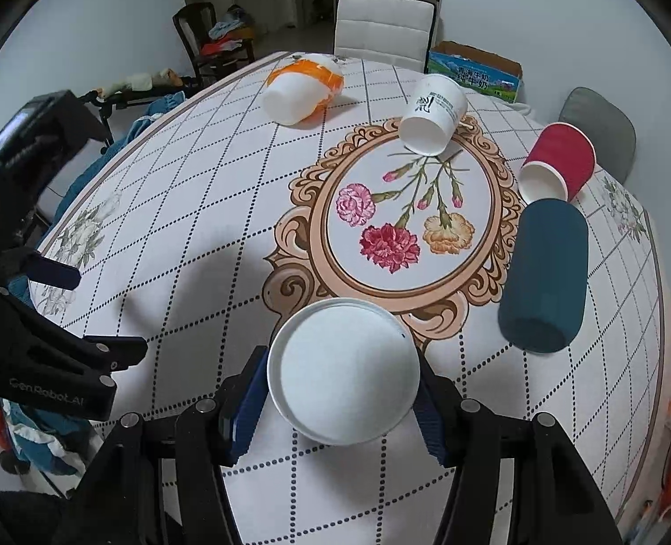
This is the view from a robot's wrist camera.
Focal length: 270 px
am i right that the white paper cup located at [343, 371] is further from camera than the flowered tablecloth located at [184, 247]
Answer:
Nope
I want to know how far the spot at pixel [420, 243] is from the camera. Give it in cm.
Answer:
Approx. 21.9 cm
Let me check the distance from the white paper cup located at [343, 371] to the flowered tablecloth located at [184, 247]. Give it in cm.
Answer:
Approx. 20.8 cm
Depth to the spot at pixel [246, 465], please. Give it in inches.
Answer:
Approx. 5.5 in
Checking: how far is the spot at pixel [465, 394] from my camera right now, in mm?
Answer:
Approx. 161 mm
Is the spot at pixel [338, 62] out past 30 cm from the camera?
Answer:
Yep
